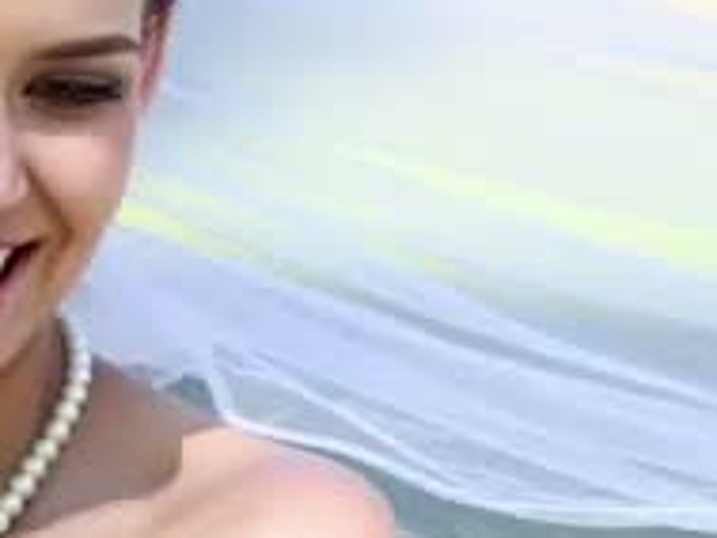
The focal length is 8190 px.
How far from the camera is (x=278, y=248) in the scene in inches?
257

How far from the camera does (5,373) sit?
5864 mm

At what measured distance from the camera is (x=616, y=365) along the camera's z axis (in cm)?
630

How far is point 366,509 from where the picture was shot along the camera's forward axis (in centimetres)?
544

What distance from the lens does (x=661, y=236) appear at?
6272 millimetres

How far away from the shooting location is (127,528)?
18.9 feet

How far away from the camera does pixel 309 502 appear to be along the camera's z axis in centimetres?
544

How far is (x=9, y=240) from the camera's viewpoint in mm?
5356

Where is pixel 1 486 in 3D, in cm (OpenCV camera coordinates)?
(-26, 16, 593)

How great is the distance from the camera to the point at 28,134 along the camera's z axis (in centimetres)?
533

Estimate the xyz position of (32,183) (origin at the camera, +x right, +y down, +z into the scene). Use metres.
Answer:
(-0.21, -0.06, 5.33)
